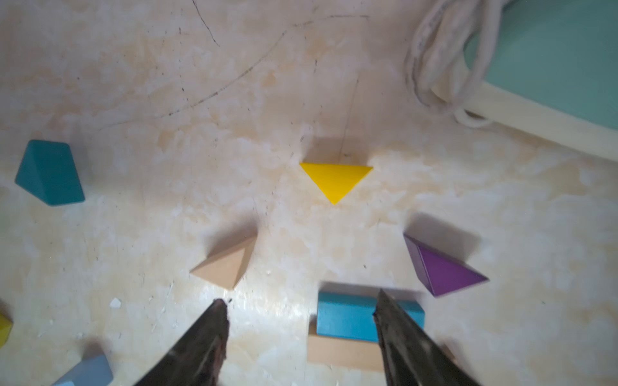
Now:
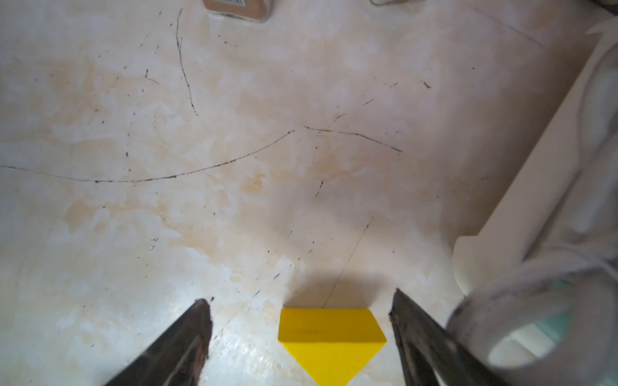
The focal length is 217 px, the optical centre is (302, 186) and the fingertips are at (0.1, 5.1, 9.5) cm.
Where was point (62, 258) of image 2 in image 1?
[163, 170]
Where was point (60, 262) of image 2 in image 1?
[162, 173]
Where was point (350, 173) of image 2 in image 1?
[334, 47]
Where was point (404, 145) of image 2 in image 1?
[369, 11]
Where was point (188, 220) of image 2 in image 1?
[232, 119]
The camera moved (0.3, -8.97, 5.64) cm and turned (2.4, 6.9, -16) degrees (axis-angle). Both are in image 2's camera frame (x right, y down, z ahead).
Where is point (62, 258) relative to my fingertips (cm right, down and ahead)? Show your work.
Same point in image 1: (163, 170)
Lens distortion: small
Corrected for the turn = (163, 170) rotated by (-2.4, -6.9, 16) degrees = (134, 133)
Parallax in y = 133 - 258 = -125 px
Pixels from centre = 133 - 186 = -53 px
Depth = (focal length · move down - pixels from centre · move ahead) / parallax = (217 · (-8.97) - (-53) · 5.64) / (-125) = (-1946.49 - (-298.92)) / (-125) = -1647.57 / (-125) = 13.2 cm
Right of the camera ≈ -14.7 cm
Down from the camera ≈ 4.1 cm
From the fingertips = (right, down, depth) - fingertips = (-14.7, 4.1, 13.2) - (0.1, 5.1, 9.5) = (-14.8, -1.0, 3.7) cm
Would closing now pinch that exact spot? no
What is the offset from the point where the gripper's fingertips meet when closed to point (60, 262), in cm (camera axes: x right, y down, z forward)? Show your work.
Same point in image 1: (162, 173)
Lens distortion: small
Corrected for the turn = (162, 173) rotated by (-2.4, -6.9, 16) degrees = (132, 136)
Parallax in y = 136 - 262 = -126 px
Pixels from centre = 136 - 186 = -50 px
Depth = (focal length · move down - pixels from centre · move ahead) / parallax = (217 · (-8.97) - (-50) · 5.64) / (-126) = (-1946.49 - (-282)) / (-126) = -1664.49 / (-126) = 13.2 cm
Right of the camera ≈ -14.8 cm
Down from the camera ≈ 4.4 cm
From the fingertips = (right, down, depth) - fingertips = (-14.8, 4.4, 13.2) - (0.1, 5.1, 9.5) = (-14.9, -0.7, 3.7) cm
Would closing now pinch that exact spot? no
